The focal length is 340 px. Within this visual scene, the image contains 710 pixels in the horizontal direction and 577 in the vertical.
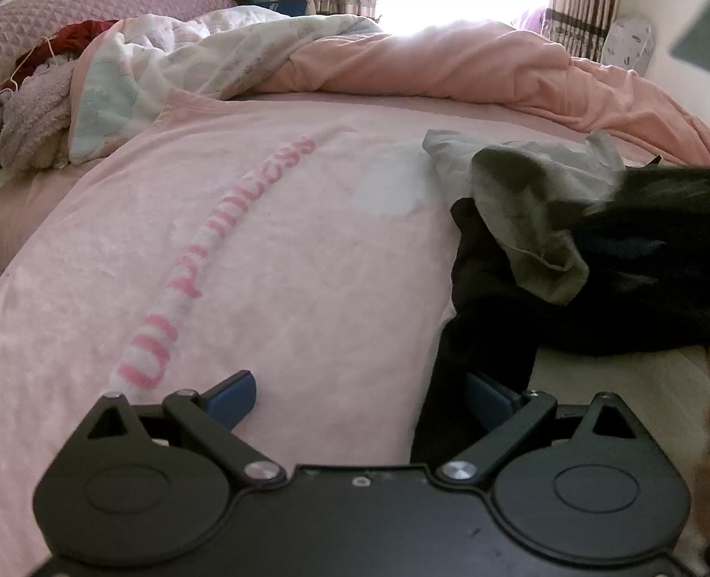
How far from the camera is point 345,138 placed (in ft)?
1.101

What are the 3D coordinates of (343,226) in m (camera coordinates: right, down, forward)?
(-0.009, -0.044, 0.235)

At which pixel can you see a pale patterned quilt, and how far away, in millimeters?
(197,55), 421 millimeters

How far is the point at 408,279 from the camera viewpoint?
0.658ft

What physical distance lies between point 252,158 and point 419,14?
103.30 inches

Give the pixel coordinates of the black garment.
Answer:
[489, 313]

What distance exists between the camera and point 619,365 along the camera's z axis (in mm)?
147

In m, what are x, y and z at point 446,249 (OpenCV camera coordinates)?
(0.062, -0.027, 0.221)

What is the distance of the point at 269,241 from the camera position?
0.222 m

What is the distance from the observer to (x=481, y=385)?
0.119 metres

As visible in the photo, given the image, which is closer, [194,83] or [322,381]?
[322,381]

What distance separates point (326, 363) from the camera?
0.161 metres

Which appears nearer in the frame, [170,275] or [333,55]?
[170,275]

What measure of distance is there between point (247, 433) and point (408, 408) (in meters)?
0.075

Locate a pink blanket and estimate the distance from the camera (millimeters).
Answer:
(219,268), 205 millimeters

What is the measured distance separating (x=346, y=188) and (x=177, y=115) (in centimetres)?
34.1

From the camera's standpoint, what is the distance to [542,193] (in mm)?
171

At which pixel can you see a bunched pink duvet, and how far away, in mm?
(446, 64), 469 mm

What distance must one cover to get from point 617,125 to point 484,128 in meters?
0.413

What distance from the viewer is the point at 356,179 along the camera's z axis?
27.8cm

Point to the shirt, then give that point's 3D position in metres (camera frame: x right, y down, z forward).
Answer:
(530,214), at (0.104, -0.044, 0.174)

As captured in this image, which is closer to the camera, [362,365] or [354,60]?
[362,365]
